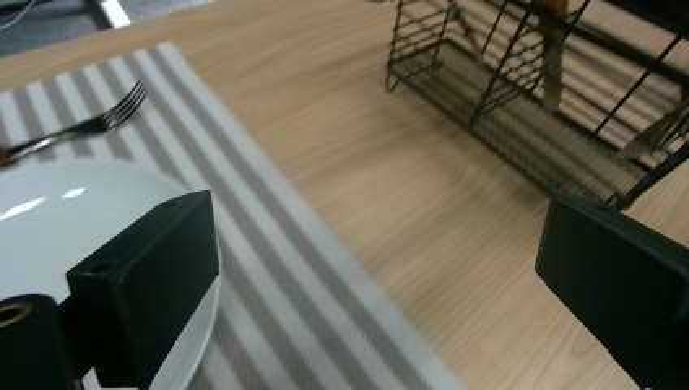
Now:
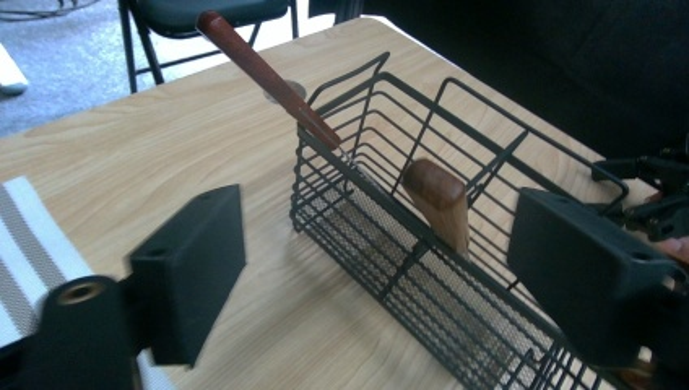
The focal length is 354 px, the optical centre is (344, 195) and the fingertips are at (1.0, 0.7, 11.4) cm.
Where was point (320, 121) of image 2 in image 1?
out of view
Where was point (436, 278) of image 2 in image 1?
[525, 97]
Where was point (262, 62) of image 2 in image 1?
out of view
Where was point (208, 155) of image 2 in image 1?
[312, 34]
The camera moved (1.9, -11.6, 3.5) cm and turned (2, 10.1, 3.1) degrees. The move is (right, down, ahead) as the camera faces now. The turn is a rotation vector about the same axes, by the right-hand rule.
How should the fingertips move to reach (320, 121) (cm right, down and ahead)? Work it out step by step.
Same point in image 1: out of view, so can't triangulate
Depth ≈ 19.2 cm
Right of the camera = (x − centre x) × depth / focal length = (320 − 344) × 19.2 / 354 = -1.3 cm
Down from the camera = (y − centre y) × depth / focal length = (121 − 195) × 19.2 / 354 = -4.0 cm
Offset = (right, down, depth) − fingertips = (-1.3, -4.0, 19.2) − (1.0, 0.7, 11.4) = (-2.3, -4.7, 7.8) cm
Between the fingers? no
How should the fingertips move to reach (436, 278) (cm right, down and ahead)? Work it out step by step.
Same point in image 1: (525, 97)
Lens distortion: small
Corrected for the turn = (525, 97) rotated by (-2, -10.1, -3.1) degrees = (446, 109)
Shift in y = 109 − 278 = -169 px
Pixels from centre = 109 − 195 = -86 px
Depth = (focal length × move down − pixels from centre × move ahead) / shift = (354 × (-11.6) − (-86) × 3.5) / (-169) = (-4106.4 − (-301)) / (-169) = -3805.4 / (-169) = 22.5 cm
Right of the camera = (x − centre x) × depth / focal length = (436 − 344) × 22.5 / 354 = 5.8 cm
Down from the camera = (y − centre y) × depth / focal length = (278 − 195) × 22.5 / 354 = 5.3 cm
Offset = (right, down, depth) − fingertips = (5.8, 5.3, 22.5) − (1.0, 0.7, 11.4) = (4.8, 4.6, 11.1) cm
Between the fingers? no
